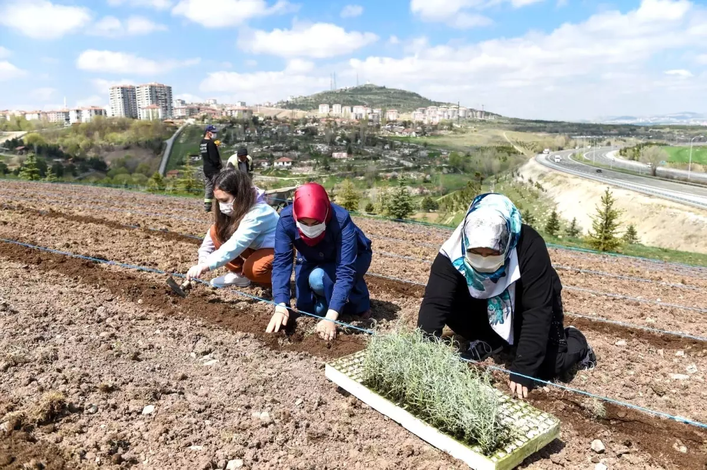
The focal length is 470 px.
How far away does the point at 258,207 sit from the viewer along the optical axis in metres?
4.11

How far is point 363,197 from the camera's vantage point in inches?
1483

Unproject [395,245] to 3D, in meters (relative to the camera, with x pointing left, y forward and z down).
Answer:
(-0.71, 7.98, 0.17)

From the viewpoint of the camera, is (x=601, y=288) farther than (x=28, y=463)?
Yes

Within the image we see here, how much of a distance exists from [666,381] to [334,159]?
218ft

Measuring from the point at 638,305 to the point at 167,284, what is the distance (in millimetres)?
4904

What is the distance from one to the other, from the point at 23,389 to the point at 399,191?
21.0 meters

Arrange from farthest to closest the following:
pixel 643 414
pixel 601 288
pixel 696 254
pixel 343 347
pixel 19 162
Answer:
pixel 19 162, pixel 696 254, pixel 601 288, pixel 343 347, pixel 643 414

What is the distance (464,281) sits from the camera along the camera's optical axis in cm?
293

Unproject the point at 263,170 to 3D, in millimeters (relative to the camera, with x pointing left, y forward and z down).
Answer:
(10036, 53031, -7206)

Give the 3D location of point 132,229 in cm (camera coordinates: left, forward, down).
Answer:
(354, 760, -8)

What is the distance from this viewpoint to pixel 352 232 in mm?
3535

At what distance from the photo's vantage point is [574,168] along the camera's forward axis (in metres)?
63.2

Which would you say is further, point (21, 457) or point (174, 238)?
point (174, 238)

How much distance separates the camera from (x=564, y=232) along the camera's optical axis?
96.4ft

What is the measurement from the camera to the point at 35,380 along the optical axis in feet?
9.43

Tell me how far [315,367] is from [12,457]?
171 centimetres

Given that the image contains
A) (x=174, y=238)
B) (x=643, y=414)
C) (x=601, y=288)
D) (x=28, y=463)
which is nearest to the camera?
(x=28, y=463)

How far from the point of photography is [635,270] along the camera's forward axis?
748 cm

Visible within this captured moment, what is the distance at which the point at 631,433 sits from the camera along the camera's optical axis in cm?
262

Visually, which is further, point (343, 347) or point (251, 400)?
point (343, 347)

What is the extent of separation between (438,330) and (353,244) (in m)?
0.95

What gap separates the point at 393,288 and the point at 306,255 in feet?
5.38
